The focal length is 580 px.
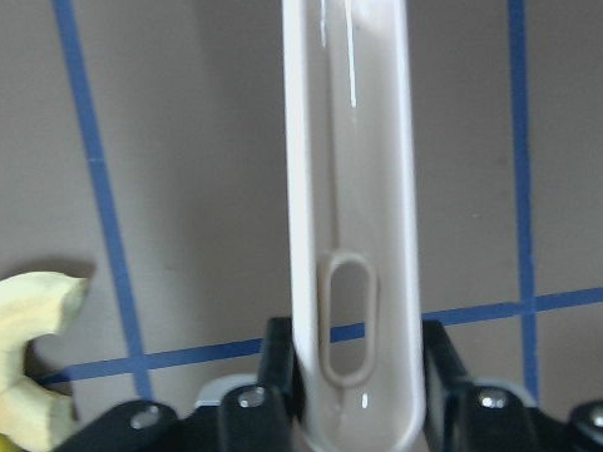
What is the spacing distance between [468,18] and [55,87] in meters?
0.226

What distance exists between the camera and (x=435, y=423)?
0.127 metres

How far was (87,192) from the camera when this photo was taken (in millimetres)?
321

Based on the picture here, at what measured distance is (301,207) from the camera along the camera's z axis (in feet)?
0.477

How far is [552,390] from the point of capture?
355mm

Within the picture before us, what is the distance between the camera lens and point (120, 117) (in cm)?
31.5

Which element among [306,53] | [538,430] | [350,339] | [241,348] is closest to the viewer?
[538,430]

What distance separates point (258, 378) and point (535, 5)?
28.4 centimetres

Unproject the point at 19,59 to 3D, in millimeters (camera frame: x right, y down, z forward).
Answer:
(-149, -88, 308)

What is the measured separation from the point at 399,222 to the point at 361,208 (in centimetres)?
1.3

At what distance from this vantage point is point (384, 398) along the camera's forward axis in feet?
0.492

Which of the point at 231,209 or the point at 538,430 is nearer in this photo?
the point at 538,430

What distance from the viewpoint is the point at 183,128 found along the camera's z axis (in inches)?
12.55

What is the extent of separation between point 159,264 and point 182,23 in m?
0.132

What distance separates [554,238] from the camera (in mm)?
343

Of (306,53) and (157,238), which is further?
(157,238)

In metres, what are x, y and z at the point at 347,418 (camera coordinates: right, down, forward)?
(0.012, 0.051, 0.152)

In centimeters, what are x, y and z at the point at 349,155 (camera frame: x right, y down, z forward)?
(1.3, -2.0, 16.2)

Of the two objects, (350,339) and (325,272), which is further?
(350,339)

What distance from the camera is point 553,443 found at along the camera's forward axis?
0.106 meters

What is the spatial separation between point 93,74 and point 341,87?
196 millimetres

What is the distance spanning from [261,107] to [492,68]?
0.428 ft

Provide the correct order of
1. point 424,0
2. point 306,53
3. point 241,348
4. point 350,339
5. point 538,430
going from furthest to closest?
1. point 241,348
2. point 424,0
3. point 350,339
4. point 306,53
5. point 538,430
